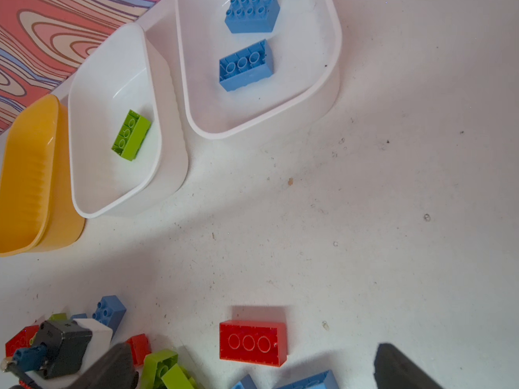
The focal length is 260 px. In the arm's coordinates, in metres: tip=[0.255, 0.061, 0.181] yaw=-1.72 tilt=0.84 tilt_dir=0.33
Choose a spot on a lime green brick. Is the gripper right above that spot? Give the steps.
Lime green brick: at (183, 387)
Going straight down, the gripper lands at: (333, 310)
Offset right in the image ≈ -0.153 m
Offset up in the image ≈ -0.074 m
Image right, in the arm's axes = (cos(yaw), sin(yaw)) = (cos(-1.72), sin(-1.72)) = (-0.149, -0.989)
Image up, in the arm's axes = (-sin(yaw), cos(yaw)) = (0.989, -0.149)
Move = offset right × image right + offset up × image up = -0.153 × (-0.149, -0.989) + (-0.074) × (0.989, -0.149) = (-0.050, 0.162) m
New position = tip + move = (0.255, 0.061) + (-0.050, 0.162) = (0.205, 0.223) m
Length of the move = √((-0.050)² + 0.162²) = 0.170 m
Lined up (within 0.02 m)? 0.170 ≥ 0.02, so no
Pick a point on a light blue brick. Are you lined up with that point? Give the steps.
Light blue brick: at (253, 12)
Going straight down, the gripper lands at: (333, 310)
Offset right in the image ≈ -0.061 m
Offset up in the image ≈ 0.319 m
Image right, in the arm's axes = (cos(yaw), sin(yaw)) = (cos(-1.72), sin(-1.72)) = (-0.149, -0.989)
Image up, in the arm's axes = (-sin(yaw), cos(yaw)) = (0.989, -0.149)
Move = offset right × image right + offset up × image up = -0.061 × (-0.149, -0.989) + 0.319 × (0.989, -0.149) = (0.325, 0.013) m
New position = tip + move = (0.255, 0.061) + (0.325, 0.013) = (0.580, 0.074) m
Length of the move = √(0.325² + 0.013²) = 0.325 m
Lined up (within 0.02 m)? 0.325 ≥ 0.02, so no
